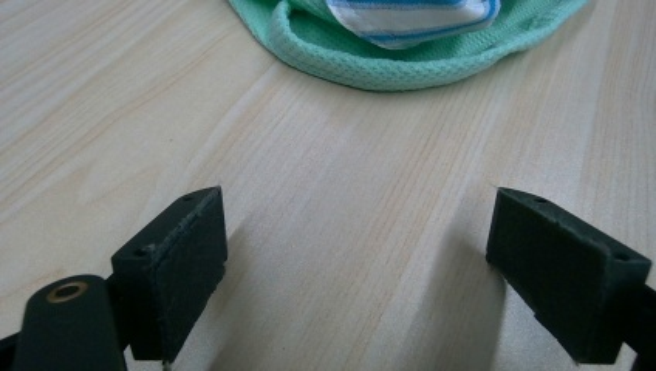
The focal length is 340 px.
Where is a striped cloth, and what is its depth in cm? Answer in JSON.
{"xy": [396, 23], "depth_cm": 12.7}
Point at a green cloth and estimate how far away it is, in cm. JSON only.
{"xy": [294, 27], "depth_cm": 14.5}
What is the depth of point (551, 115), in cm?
13.0
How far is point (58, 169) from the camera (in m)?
0.12
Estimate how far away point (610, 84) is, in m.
0.14
